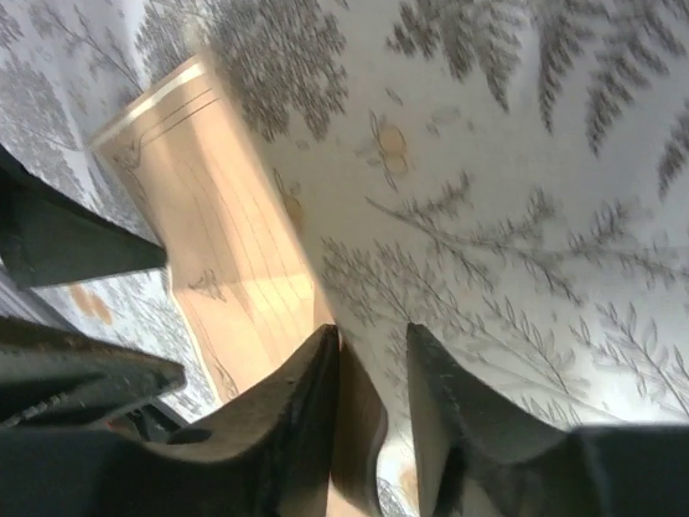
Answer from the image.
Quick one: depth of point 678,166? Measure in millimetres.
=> 115 mm
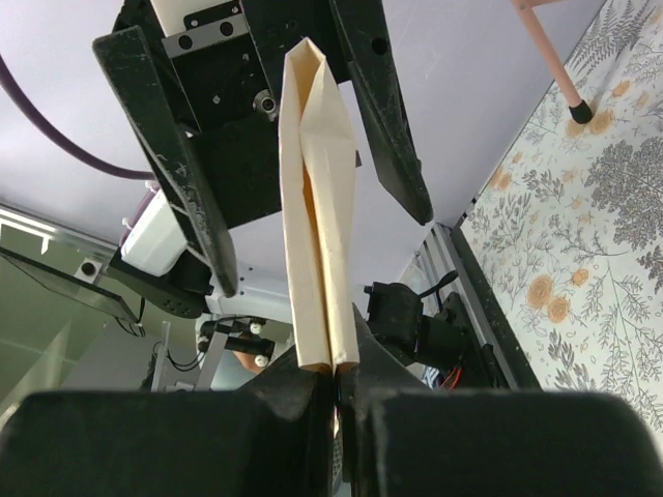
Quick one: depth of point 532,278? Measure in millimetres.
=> 512 mm
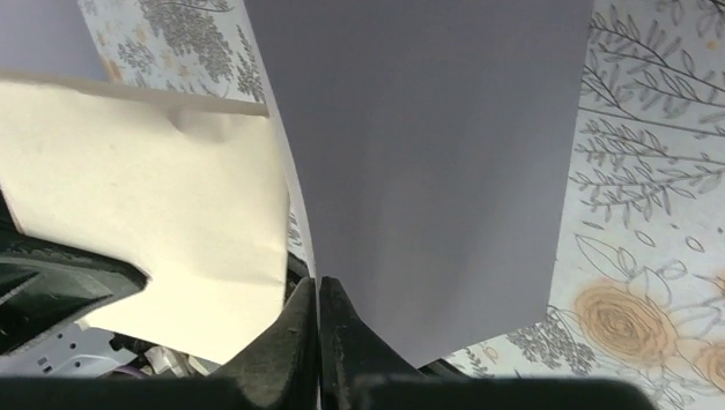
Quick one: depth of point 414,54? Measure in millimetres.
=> 134 mm
